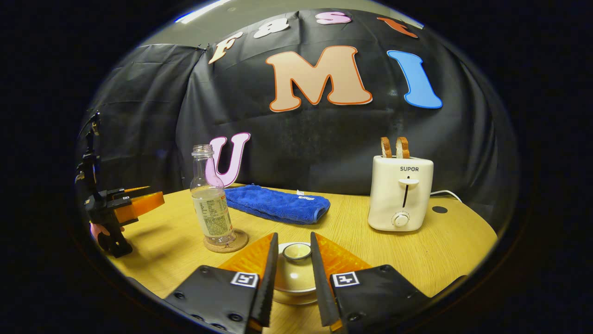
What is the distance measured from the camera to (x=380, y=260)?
172 millimetres

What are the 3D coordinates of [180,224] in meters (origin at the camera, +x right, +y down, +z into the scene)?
(-0.317, 0.166, 0.285)

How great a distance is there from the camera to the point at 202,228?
0.702 feet

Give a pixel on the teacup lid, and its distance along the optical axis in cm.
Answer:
[295,269], 9.8 cm

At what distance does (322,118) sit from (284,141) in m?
0.188

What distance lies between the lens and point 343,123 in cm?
49.4

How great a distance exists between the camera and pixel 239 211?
40.0cm

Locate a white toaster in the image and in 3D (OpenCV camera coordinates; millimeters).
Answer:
(400, 193), at (203, 50, 233)

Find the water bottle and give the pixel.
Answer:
[211,199]

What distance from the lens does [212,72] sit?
67.7cm

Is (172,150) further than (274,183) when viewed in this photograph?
Yes

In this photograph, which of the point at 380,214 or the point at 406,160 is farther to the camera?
the point at 380,214

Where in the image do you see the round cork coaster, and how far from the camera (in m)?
(240,240), 0.247 m

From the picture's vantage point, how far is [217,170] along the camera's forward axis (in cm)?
73.4

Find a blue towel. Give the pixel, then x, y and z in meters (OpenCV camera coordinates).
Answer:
[277,204], at (-0.051, 0.101, 0.378)

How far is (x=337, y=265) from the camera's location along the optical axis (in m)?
0.073

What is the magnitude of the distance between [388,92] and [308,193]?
1.839 feet

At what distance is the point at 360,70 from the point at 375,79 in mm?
71

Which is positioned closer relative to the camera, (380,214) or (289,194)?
(380,214)

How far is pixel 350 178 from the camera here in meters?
0.531

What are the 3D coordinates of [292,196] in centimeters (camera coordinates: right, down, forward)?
(-1.2, 9.0, 43.9)

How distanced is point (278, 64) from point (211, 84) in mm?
518
